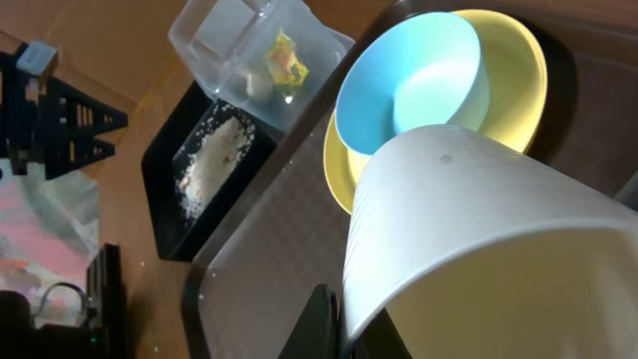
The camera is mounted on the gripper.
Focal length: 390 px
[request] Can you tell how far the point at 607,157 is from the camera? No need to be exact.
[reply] 208 millimetres
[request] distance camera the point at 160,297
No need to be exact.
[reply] 499 millimetres
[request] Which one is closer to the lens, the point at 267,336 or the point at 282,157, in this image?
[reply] The point at 267,336
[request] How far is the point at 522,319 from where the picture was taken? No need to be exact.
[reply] 127 millimetres
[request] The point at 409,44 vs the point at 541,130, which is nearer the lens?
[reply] The point at 541,130
